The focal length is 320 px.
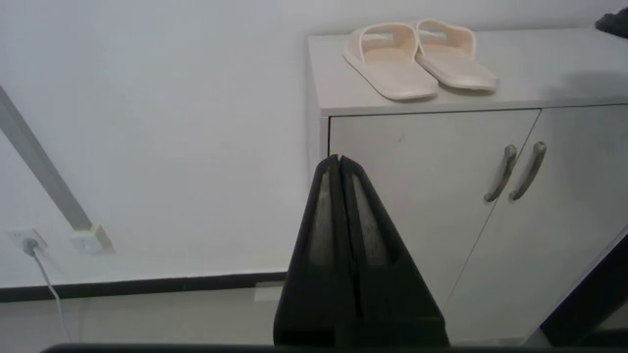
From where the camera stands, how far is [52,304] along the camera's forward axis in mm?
1029

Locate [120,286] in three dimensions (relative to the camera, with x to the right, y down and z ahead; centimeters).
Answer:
(-62.2, 34.3, 102.7)

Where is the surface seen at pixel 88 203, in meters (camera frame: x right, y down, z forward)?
(-0.578, 0.057, 0.819)

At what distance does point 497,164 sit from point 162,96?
64.0cm

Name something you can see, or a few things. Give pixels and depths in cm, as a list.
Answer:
- shut cabinet doors (431, 196): 48.8 cm
- door handles (504, 176): 46.1 cm

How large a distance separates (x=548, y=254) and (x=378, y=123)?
498mm

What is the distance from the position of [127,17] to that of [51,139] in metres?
0.34

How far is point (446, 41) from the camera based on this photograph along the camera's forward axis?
18.98 inches

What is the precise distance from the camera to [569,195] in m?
0.52

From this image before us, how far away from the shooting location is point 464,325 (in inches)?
31.14

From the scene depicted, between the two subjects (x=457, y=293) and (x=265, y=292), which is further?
(x=265, y=292)

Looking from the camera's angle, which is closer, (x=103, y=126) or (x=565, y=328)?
(x=103, y=126)

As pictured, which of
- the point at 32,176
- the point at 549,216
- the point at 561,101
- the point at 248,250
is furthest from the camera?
the point at 248,250

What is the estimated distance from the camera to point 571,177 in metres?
0.49

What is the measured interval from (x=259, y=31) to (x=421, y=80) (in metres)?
0.36

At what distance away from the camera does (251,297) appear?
1.07 m

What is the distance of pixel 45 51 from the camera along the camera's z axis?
597mm

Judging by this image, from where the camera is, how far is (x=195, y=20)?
0.59 meters
